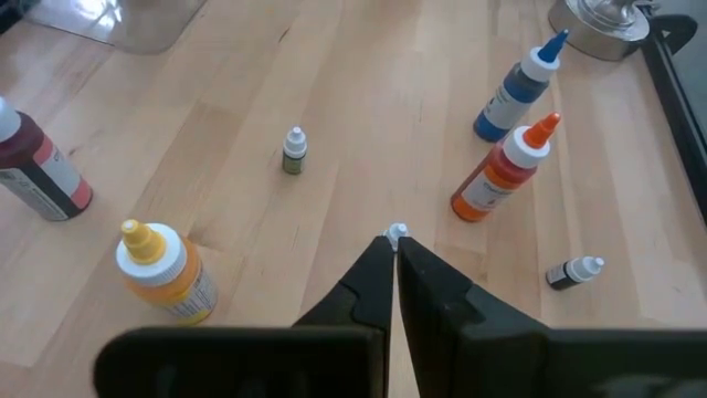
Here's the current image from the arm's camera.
Need depth of pixel [304, 82] from the camera. Use meters. Leave out the unit. 0.364
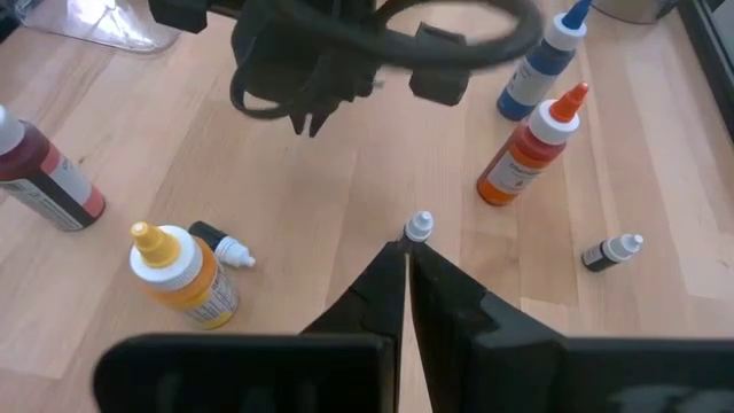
Need depth of pixel [120, 49] from the camera. Use meters. Leave out the unit. 0.338
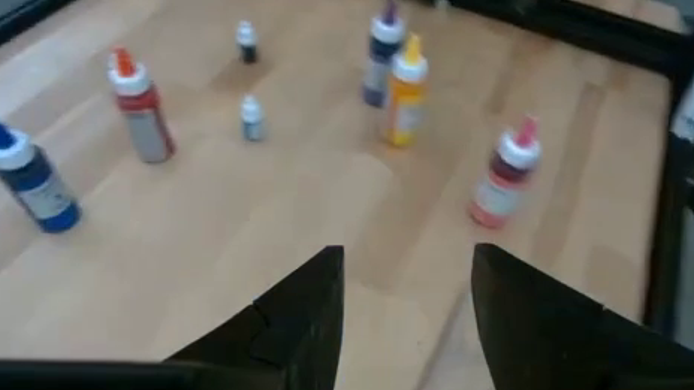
Need depth of pixel [27, 195] from the camera. Use meters. Leave out the unit. 0.363
